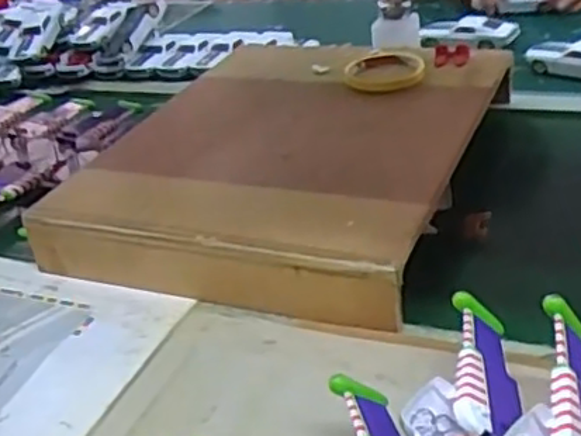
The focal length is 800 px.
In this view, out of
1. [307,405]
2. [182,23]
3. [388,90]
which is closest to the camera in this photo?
[307,405]

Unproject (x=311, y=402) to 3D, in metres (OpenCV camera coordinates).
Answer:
(0.015, 0.129, 0.556)

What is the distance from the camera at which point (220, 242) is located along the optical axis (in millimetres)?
645

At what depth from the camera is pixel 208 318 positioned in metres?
0.660

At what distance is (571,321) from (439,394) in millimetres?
99

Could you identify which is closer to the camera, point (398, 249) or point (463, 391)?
point (463, 391)

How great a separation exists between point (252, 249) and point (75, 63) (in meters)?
0.724

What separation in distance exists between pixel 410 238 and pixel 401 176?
0.379 ft

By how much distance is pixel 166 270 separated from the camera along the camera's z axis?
0.686 m

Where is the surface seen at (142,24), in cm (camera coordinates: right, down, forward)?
(-22.5, -29.4, 121.4)

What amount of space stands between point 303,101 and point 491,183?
236 millimetres

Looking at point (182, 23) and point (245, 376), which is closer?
point (245, 376)

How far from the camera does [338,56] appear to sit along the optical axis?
965 mm

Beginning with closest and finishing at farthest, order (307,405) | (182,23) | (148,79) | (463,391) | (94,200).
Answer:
(463,391) → (307,405) → (94,200) → (148,79) → (182,23)

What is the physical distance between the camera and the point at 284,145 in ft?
2.642

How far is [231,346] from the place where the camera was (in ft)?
2.040

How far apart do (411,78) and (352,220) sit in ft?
0.982

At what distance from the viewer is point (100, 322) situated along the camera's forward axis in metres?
0.676

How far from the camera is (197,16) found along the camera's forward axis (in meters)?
1.521

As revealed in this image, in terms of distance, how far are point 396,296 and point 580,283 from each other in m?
0.370

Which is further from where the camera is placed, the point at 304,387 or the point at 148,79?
the point at 148,79

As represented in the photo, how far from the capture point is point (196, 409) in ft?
1.868

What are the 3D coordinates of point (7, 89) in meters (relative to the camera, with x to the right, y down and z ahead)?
(-0.436, -0.198, 1.230)
